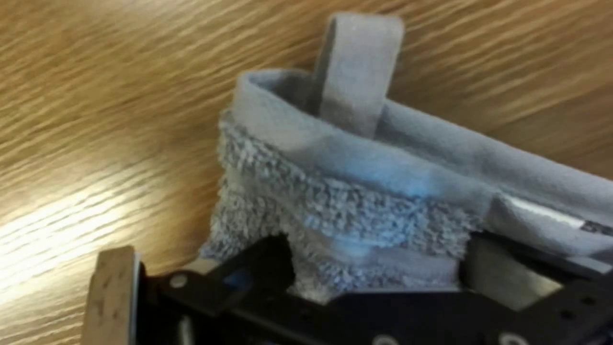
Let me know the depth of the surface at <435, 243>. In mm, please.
120 millimeters
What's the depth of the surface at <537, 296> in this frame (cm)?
10.1 centimeters
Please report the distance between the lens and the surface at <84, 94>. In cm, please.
13.0 centimeters
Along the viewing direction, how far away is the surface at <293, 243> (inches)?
4.6 inches
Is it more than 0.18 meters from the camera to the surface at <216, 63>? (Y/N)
N
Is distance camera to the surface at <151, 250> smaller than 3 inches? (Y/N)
N
